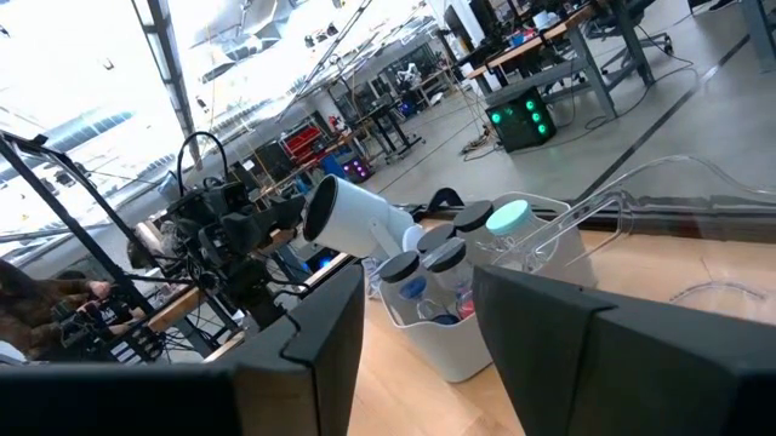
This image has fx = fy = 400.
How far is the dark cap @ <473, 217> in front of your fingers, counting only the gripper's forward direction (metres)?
Roughly 0.288 m
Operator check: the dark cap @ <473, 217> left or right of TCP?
Right
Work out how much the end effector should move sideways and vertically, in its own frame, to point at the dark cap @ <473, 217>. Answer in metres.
0.079 m to the right, 0.088 m down
